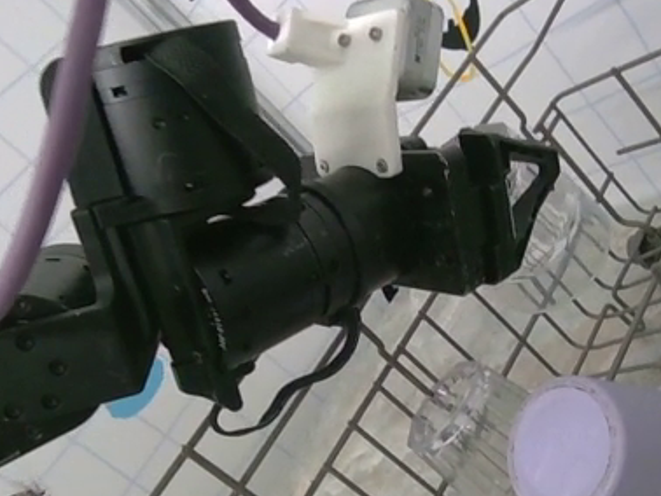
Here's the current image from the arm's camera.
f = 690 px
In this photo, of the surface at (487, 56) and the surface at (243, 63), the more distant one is the surface at (487, 56).
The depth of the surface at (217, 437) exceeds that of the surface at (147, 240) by 61 cm.
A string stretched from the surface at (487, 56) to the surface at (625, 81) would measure 16 cm.
